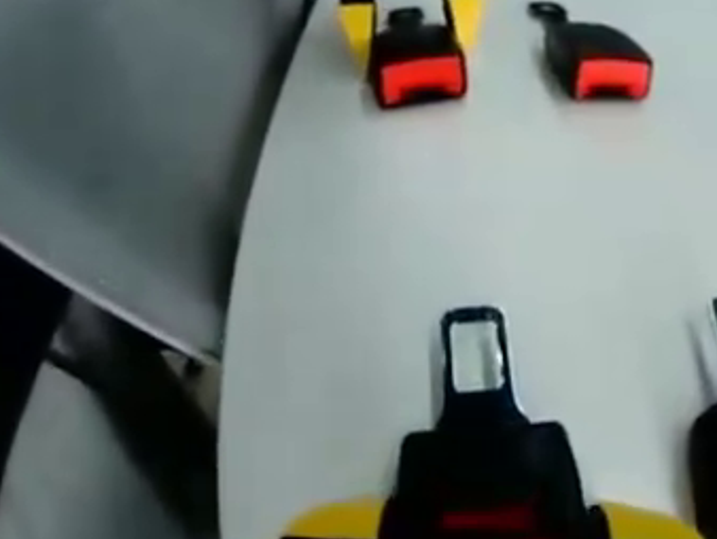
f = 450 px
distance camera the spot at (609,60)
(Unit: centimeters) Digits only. 19.2
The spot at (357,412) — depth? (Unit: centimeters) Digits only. 14.5
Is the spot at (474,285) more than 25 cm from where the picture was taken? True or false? False
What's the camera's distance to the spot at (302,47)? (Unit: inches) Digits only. 12.8
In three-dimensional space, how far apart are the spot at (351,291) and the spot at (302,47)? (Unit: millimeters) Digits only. 241
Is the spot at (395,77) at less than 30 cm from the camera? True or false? True
